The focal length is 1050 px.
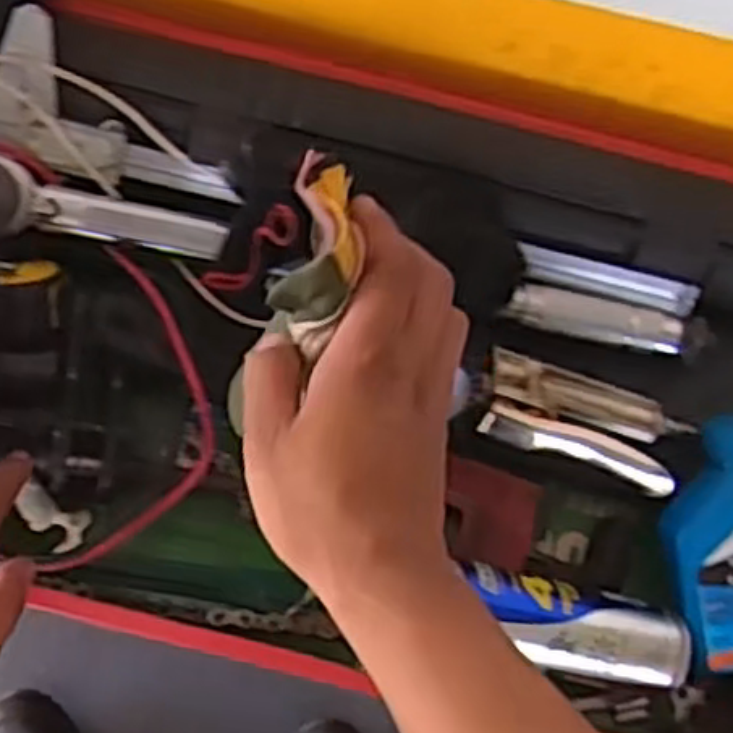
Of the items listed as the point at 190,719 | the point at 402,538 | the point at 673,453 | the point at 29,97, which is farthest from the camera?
the point at 190,719

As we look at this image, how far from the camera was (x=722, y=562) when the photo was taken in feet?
1.97

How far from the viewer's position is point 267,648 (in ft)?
1.91

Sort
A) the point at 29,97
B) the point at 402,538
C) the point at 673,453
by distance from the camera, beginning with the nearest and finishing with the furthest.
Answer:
the point at 402,538
the point at 29,97
the point at 673,453

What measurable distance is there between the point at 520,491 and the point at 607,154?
18.9cm

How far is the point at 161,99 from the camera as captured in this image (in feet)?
1.88

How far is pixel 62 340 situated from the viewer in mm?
576

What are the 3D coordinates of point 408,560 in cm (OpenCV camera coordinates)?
(1.5, 7.3, 39.9)

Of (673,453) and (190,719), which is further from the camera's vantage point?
(190,719)

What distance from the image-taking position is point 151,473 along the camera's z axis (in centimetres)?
61.0

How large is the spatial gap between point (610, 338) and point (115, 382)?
279mm

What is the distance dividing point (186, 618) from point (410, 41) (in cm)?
34.6

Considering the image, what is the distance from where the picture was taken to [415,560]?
400mm

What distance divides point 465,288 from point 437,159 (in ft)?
0.28

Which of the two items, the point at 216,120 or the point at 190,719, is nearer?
the point at 216,120

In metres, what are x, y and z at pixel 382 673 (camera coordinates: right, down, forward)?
(0.006, 0.116, 0.394)

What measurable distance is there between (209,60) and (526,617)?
0.34 m

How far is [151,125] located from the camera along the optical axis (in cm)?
57.4

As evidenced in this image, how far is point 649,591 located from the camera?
2.014 feet

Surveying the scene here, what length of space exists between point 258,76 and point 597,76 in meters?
0.18

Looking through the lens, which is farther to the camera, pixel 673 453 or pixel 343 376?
pixel 673 453

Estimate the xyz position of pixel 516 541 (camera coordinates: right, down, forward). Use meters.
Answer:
(0.085, 0.101, 0.617)

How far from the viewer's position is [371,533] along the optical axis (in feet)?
1.31
